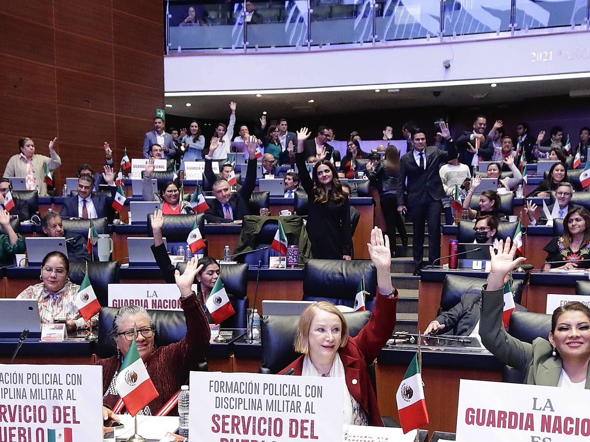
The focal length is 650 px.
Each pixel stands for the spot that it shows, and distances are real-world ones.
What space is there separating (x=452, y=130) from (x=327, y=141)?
190 inches

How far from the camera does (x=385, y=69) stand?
12.9m

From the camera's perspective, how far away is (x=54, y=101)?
38.0 ft

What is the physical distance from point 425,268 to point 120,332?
2788 mm

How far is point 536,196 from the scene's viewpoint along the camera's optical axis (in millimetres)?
7148

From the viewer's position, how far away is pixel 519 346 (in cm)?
265

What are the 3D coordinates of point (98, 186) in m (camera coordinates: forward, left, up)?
(10.11, 2.83, 0.47)

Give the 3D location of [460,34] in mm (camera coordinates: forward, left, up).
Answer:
(12365, -3168, 3519)

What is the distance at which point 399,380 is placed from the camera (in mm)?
3592

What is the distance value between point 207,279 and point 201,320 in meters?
1.36

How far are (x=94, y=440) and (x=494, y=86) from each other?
12.3 metres

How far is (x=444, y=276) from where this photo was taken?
15.6ft

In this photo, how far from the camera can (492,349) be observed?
8.47 ft

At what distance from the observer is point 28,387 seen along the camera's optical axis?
2209 mm

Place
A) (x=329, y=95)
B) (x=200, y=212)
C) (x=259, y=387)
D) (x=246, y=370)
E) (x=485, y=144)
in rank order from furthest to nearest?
1. (x=329, y=95)
2. (x=485, y=144)
3. (x=200, y=212)
4. (x=246, y=370)
5. (x=259, y=387)

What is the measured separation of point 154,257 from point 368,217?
3585 mm

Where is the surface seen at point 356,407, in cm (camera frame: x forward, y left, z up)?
(262, -26, -77)

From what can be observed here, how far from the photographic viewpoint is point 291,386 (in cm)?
195

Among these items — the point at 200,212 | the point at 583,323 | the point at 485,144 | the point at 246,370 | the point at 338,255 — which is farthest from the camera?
the point at 485,144

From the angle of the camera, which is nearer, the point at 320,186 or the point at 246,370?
the point at 246,370

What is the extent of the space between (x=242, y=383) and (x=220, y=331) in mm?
2069

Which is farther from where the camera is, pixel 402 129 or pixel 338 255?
pixel 402 129

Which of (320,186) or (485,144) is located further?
(485,144)
